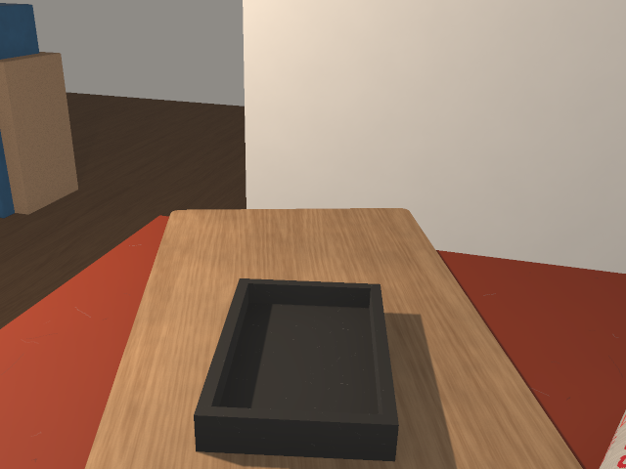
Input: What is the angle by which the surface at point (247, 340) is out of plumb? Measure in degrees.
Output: about 90°
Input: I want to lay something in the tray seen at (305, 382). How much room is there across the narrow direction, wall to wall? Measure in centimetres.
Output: about 9 cm
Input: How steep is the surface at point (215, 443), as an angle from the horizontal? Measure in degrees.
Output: about 90°
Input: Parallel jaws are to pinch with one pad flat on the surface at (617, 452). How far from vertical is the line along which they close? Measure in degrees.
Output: about 58°
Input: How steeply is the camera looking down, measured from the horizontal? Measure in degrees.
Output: about 23°
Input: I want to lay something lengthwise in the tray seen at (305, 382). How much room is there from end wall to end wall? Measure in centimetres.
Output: about 14 cm
